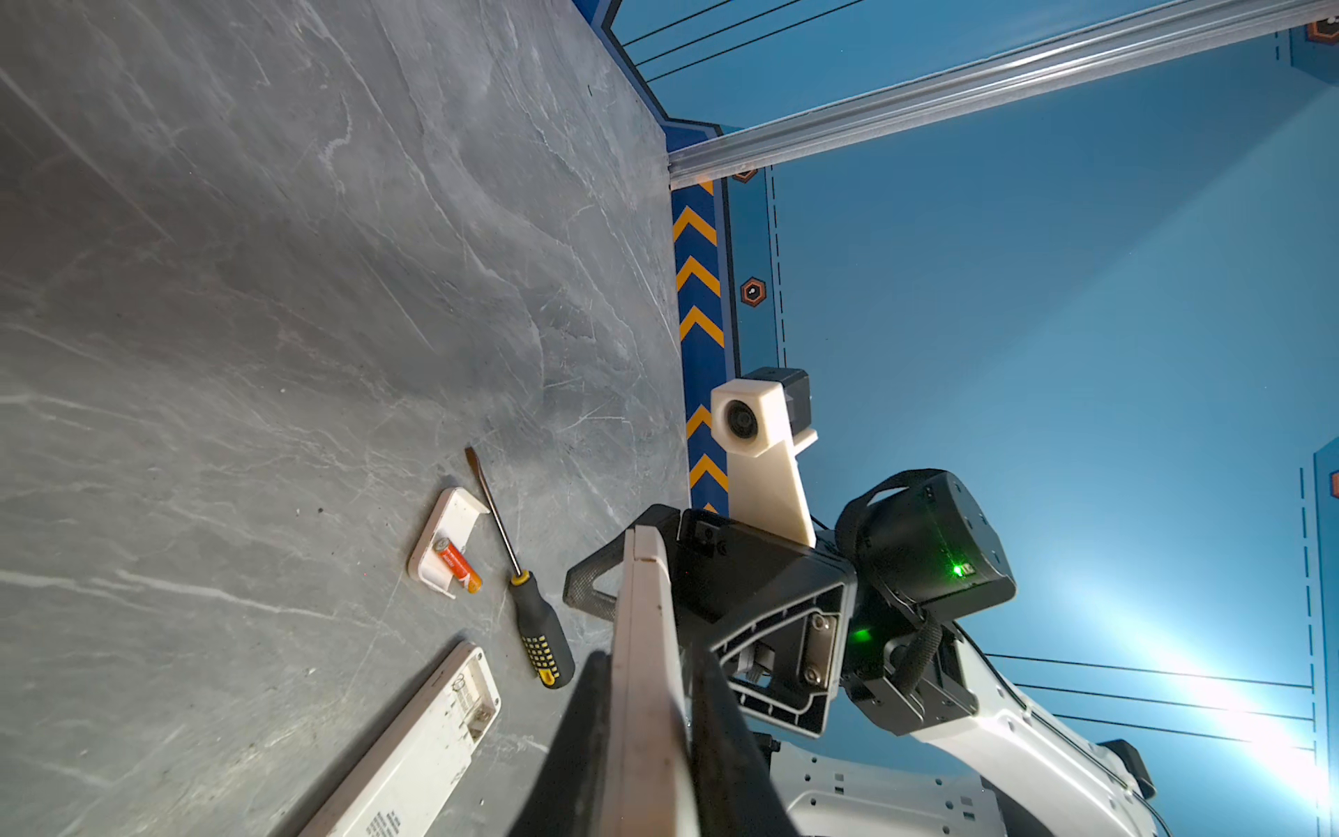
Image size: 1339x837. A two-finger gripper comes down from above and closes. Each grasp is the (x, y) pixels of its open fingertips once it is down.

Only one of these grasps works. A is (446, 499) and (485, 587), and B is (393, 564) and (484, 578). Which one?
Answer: B

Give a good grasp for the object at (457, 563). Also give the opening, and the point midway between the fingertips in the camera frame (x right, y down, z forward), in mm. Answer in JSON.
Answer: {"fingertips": [[428, 609], [486, 495]], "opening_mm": 75, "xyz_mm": [-124, 82, 302]}

